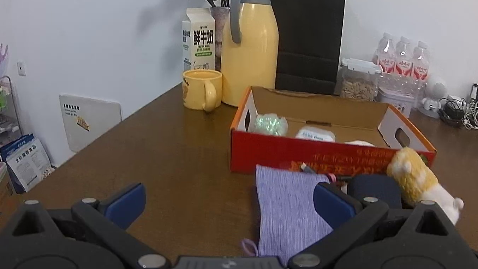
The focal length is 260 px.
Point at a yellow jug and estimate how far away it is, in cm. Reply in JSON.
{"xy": [250, 37], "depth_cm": 57.3}
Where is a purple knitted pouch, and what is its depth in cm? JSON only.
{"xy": [289, 226], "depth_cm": 24.0}
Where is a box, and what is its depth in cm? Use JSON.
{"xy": [380, 124], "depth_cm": 53.7}
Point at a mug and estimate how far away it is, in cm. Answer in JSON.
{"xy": [201, 85], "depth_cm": 58.3}
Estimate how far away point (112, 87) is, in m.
1.046
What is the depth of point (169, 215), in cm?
30.1
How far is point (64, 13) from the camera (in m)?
0.975
